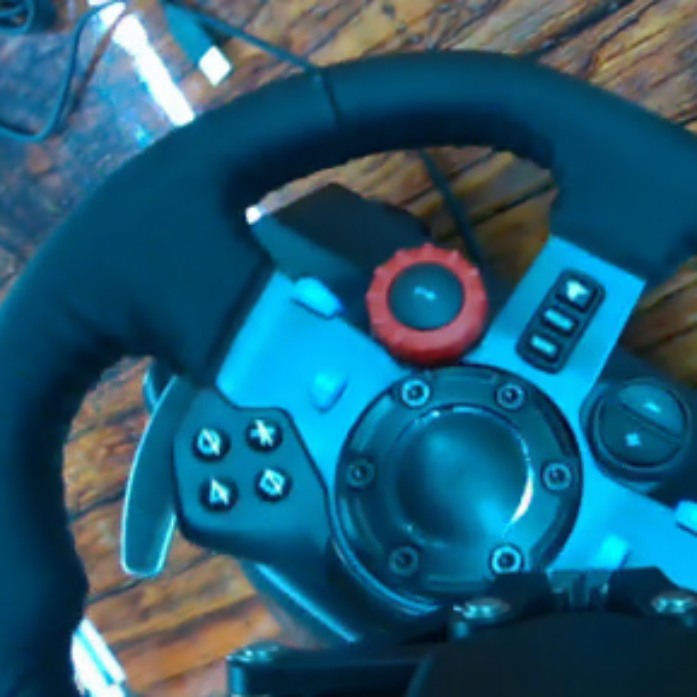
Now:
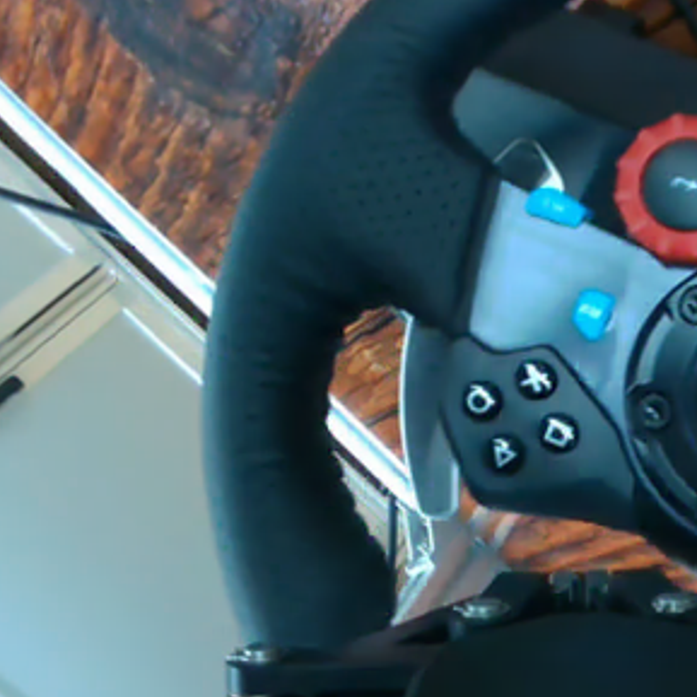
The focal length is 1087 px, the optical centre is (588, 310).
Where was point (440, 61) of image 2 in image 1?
[250, 169]
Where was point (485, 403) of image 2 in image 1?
[213, 445]
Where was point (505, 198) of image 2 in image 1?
[274, 282]
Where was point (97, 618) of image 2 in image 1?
out of view
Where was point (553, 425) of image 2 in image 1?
[269, 475]
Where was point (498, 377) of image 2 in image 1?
[230, 427]
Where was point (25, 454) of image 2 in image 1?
out of view
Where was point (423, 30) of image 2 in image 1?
[238, 143]
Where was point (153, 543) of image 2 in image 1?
out of view
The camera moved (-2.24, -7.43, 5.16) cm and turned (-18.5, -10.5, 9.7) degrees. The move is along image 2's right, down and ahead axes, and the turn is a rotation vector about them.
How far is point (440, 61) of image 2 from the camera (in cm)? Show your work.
In image 1: (250, 169)
Lens distortion: small
Without the rotation = (250, 169) rotated by (18.5, 10.5, -9.7) degrees = (389, -154)
Shift in y = -154 - 61 = -215 px
Pixels from centre = -154 - 310 = -464 px
Depth = (focal length · move down - pixels from centre · move ahead) / shift = (1087 · (-7.43) - (-464) · 5.16) / (-215) = (-8076.41 - (-2394.24)) / (-215) = -5682.17 / (-215) = 26.4 cm
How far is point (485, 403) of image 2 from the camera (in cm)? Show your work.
In image 1: (213, 445)
Lens distortion: small
Without the rotation = (213, 445) rotated by (18.5, 10.5, -9.7) degrees = (422, 136)
Shift in y = 136 - 403 = -267 px
Pixels from centre = 136 - 310 = -174 px
Depth = (focal length · move down - pixels from centre · move ahead) / shift = (1087 · (-7.43) - (-174) · 5.16) / (-267) = (-8076.41 - (-897.84)) / (-267) = -7178.57 / (-267) = 26.9 cm
